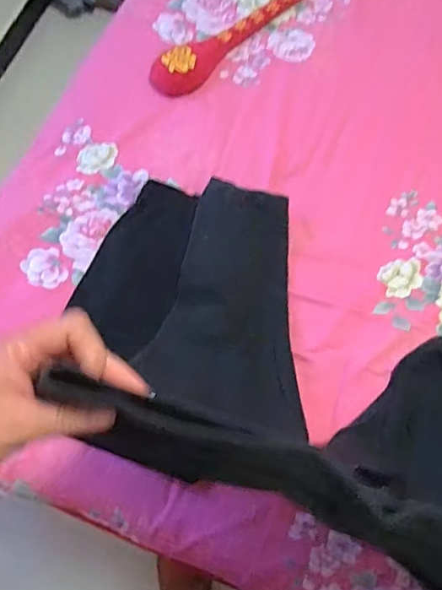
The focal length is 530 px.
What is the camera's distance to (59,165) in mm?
1003

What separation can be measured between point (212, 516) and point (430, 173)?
0.702 metres

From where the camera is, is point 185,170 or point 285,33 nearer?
point 185,170

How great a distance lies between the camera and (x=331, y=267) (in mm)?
885

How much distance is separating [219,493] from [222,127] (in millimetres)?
661

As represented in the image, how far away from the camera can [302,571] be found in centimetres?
69.4

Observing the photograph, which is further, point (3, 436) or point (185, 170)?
point (185, 170)

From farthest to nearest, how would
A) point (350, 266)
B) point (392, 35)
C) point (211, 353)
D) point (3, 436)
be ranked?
point (392, 35) > point (350, 266) > point (211, 353) > point (3, 436)

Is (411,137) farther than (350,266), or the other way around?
(411,137)

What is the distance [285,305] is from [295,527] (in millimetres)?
336

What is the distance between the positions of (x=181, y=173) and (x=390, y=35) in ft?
1.727

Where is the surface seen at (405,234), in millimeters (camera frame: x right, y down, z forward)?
(321, -105, 921)

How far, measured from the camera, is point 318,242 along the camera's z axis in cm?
89.8

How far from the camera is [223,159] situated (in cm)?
99.6

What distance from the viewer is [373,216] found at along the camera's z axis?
934 millimetres

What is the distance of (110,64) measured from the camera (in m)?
1.094

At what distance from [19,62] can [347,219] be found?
1348 millimetres

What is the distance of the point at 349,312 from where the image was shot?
859 mm

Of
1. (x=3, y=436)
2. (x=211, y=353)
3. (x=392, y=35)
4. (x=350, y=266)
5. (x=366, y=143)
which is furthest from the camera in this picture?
(x=392, y=35)

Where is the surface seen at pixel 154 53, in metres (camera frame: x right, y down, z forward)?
(-0.130, -0.477, 1.094)

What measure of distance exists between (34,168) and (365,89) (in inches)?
25.05

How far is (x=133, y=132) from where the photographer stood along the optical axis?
1.028 meters

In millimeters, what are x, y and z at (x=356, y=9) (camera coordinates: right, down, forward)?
(281, -588, 1127)
